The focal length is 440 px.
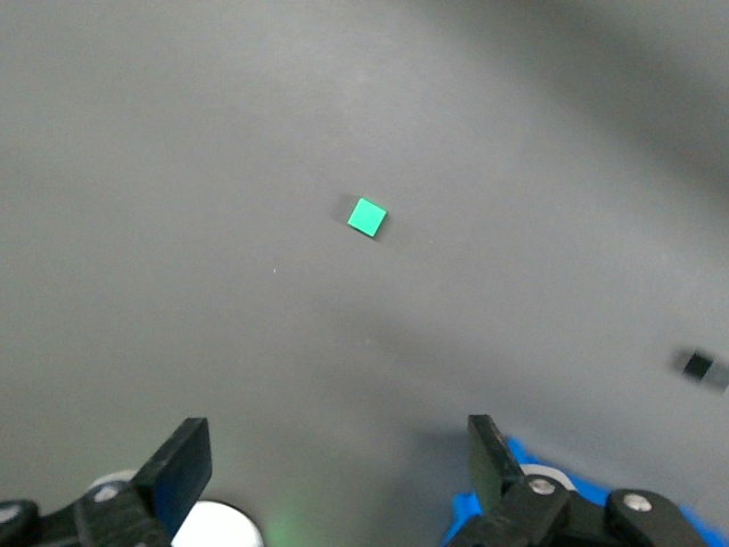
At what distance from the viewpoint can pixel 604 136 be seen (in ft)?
1.749

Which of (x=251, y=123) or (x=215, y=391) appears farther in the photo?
(x=215, y=391)

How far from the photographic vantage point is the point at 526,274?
0.577 m

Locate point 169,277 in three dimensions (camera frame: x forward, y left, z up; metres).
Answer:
(0.608, 0.275, 0.001)

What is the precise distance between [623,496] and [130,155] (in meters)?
0.635

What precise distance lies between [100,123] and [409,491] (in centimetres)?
66.9

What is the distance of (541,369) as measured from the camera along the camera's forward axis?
607 millimetres

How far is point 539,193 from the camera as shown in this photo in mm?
553

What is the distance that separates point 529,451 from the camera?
0.636 m

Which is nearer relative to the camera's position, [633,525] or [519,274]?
[633,525]

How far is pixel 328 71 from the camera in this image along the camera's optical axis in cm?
53.5

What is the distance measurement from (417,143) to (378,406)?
365mm

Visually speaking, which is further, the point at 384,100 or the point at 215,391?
the point at 215,391

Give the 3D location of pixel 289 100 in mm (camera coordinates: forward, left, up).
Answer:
(545, 97, 220)

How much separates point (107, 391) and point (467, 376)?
0.530 meters

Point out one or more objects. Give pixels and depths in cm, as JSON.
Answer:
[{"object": "green cube", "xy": [367, 218], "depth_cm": 54.1}]

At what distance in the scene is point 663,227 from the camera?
0.554m

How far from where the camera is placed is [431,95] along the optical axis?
1.754 feet
